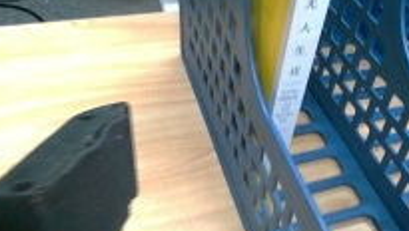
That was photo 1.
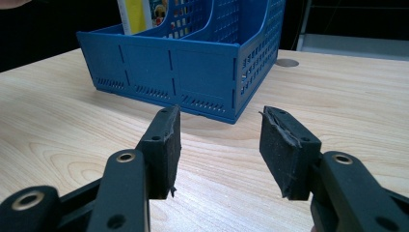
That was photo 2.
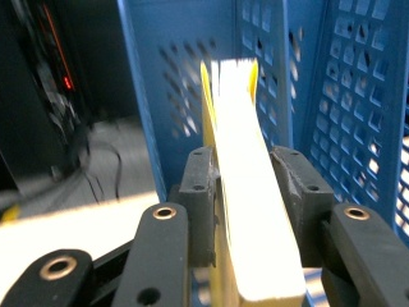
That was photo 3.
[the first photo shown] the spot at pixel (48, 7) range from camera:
1586 mm
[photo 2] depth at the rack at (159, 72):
272 mm
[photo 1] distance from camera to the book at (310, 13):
155 mm
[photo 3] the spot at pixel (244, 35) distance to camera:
205 mm
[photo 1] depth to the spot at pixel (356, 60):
251 mm
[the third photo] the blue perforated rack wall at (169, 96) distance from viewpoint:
249 mm
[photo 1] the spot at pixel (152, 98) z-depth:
321 mm
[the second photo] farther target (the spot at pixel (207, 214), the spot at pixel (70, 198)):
The spot at pixel (207, 214)
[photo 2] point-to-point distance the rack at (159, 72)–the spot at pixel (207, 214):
183 mm
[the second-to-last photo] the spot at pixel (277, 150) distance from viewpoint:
85 mm
